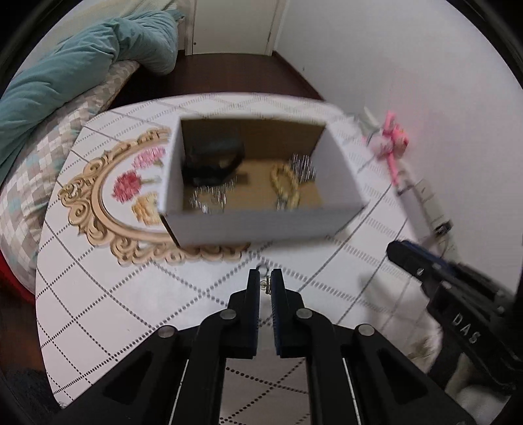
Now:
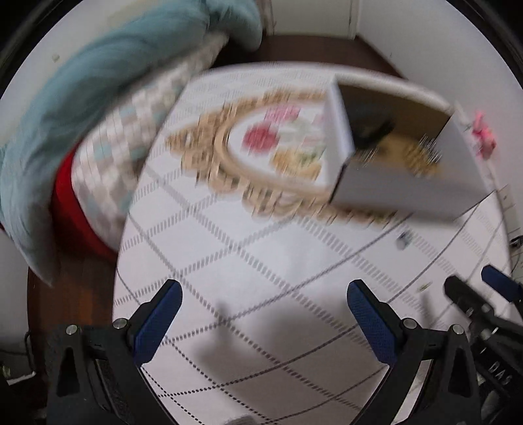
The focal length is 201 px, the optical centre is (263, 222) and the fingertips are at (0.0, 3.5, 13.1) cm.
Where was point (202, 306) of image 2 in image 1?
[95, 344]
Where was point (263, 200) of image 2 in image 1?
[124, 250]
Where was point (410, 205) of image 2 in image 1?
[265, 236]
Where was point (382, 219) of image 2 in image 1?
[233, 254]
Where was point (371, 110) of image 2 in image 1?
[221, 142]
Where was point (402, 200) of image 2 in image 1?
[253, 234]
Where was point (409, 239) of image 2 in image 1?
[265, 270]
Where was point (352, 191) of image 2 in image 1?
[188, 236]
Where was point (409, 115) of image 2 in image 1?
[275, 136]
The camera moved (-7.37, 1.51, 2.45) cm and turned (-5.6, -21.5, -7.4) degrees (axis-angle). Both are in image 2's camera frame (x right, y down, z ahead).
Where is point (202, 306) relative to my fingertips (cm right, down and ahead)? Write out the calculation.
Match in image 1: (95, 344)
Lens distortion: too large to triangulate
Depth ≈ 16.5 cm
Right of the camera ≈ -5.6 cm
Down from the camera ≈ 7.6 cm
From the fingertips = (right, down, depth) − fingertips = (-5.6, 7.6, 16.5) − (0.0, 3.5, 13.1) = (-5.6, 4.1, 3.4) cm
Between the fingers? no
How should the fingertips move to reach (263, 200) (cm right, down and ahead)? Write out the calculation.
Match in image 1: (124, 250)
Lens distortion: too large to triangulate
Depth ≈ 19.6 cm
Right of the camera = (x − centre x) × depth / focal length = (263 − 263) × 19.6 / 201 = 0.0 cm
Down from the camera = (y − centre y) × depth / focal length = (200 − 222) × 19.6 / 201 = -2.1 cm
From the fingertips = (right, down, depth) − fingertips = (0.0, -2.1, 19.6) − (0.0, 3.5, 13.1) = (0.0, -5.6, 6.5) cm
Between the fingers? no
